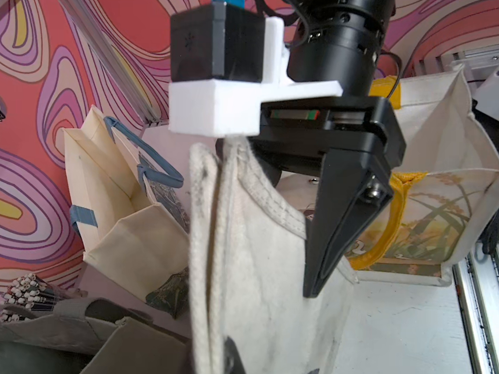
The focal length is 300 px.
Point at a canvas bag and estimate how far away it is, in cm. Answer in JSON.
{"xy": [453, 200], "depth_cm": 29.7}
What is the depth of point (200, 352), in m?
0.074
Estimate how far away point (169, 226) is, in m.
0.411
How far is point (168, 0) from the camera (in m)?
0.669
